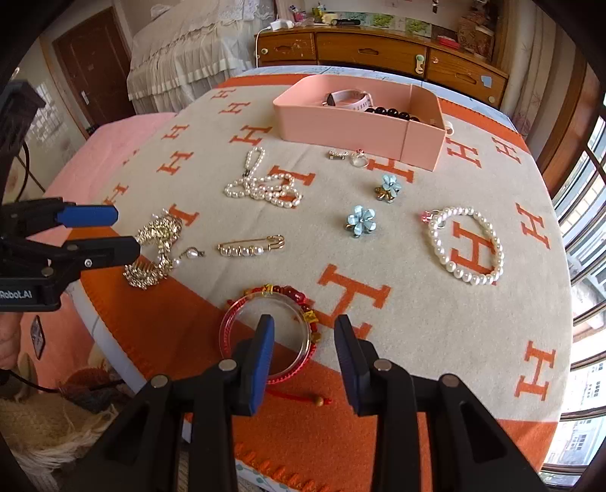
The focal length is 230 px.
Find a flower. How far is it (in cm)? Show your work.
Position in the image: (360, 221)
Endpoints: (347, 217), (376, 227)
Apparent size = sqrt((376 - 347)**2 + (227 - 217)**2) = 31 px
Actual size ~ 2.2 cm
Depth = focal length * actual size / apparent size = 230 * 2.2 / 31 = 16.3 cm
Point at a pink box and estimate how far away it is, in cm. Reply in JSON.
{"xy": [308, 122], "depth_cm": 20.4}
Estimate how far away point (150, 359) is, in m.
0.134
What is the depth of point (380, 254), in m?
0.157
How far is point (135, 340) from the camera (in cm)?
14.2
